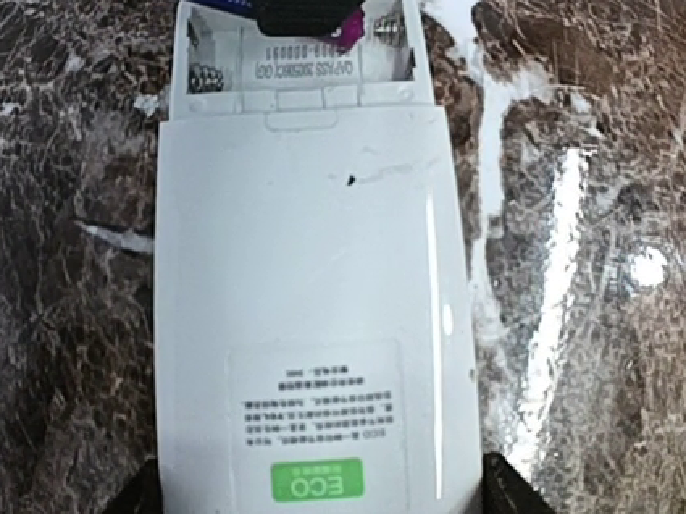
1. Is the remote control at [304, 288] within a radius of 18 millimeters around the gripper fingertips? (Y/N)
N.
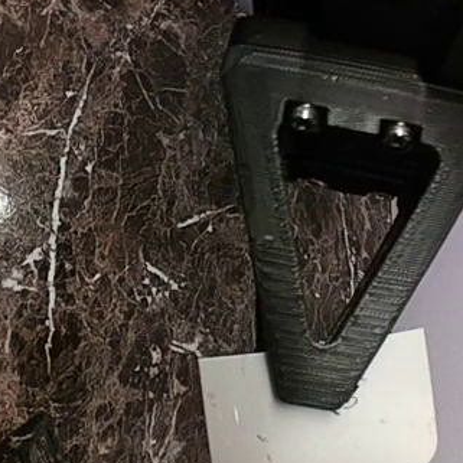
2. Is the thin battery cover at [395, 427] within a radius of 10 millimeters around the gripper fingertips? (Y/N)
N.
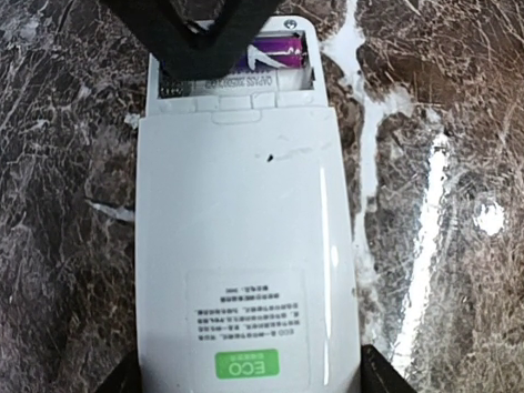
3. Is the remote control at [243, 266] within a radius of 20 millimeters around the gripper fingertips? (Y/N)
N.
